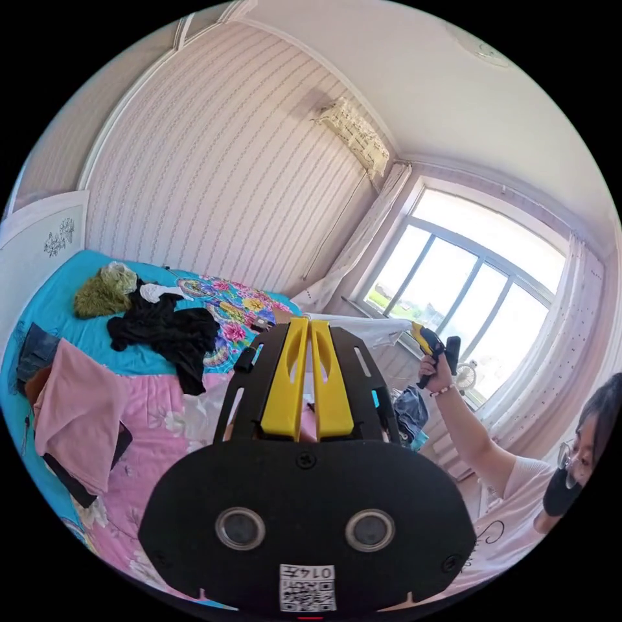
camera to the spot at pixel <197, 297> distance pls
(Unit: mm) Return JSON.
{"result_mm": 1026}
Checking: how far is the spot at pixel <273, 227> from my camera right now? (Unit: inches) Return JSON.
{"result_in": 59}
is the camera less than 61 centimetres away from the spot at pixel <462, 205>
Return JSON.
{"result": false}
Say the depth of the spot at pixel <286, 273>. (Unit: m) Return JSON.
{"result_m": 1.86}
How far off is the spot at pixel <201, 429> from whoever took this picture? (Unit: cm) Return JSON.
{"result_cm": 45}
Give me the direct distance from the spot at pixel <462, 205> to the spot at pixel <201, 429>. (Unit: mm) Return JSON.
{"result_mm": 2730}
